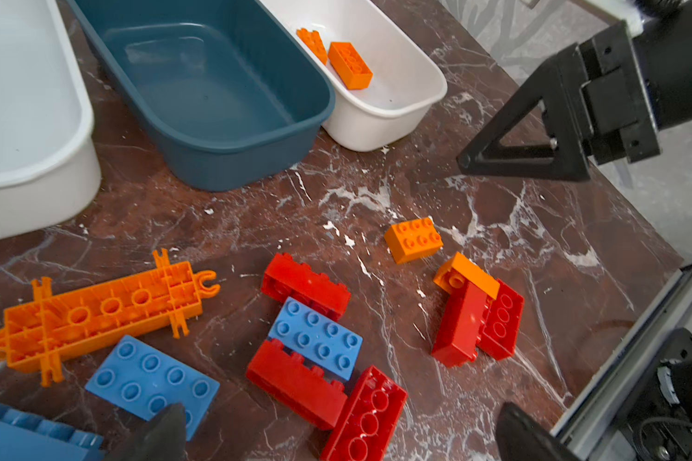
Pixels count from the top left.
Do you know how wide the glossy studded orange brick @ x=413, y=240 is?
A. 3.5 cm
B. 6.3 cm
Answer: A
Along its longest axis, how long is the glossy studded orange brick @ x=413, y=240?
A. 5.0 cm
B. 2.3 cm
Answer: A
